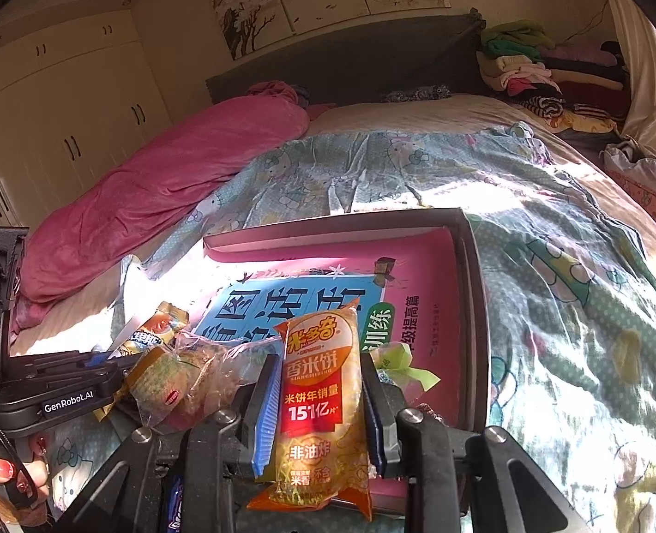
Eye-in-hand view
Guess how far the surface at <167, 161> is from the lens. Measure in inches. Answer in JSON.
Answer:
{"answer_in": 25.0}
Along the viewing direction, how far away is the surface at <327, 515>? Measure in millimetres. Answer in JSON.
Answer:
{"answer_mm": 96}
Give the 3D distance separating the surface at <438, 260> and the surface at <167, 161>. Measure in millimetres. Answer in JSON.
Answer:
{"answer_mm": 720}
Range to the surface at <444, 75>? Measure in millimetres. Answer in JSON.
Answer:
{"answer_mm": 1382}
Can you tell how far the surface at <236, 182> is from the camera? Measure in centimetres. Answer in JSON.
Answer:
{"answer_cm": 58.2}
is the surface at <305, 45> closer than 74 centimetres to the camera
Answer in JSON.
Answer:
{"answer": false}
